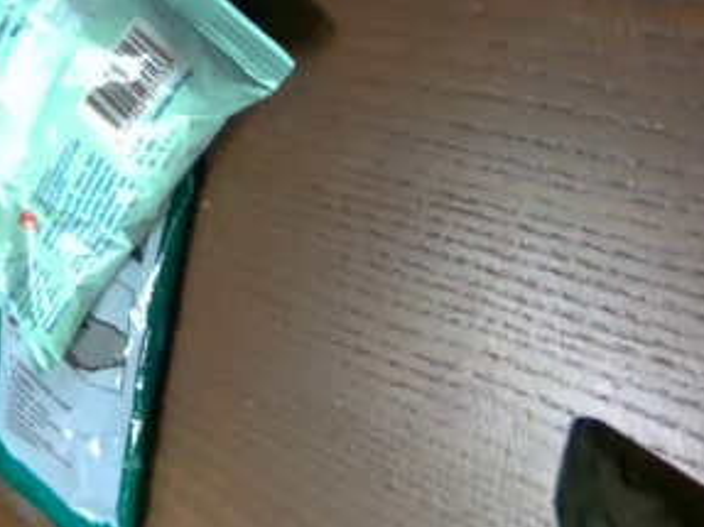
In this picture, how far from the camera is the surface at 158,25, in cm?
Approximately 17.0 cm.

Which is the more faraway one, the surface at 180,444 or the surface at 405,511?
That would be the surface at 180,444.

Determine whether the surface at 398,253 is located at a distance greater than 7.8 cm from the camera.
yes

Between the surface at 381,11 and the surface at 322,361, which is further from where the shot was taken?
The surface at 322,361 is farther.

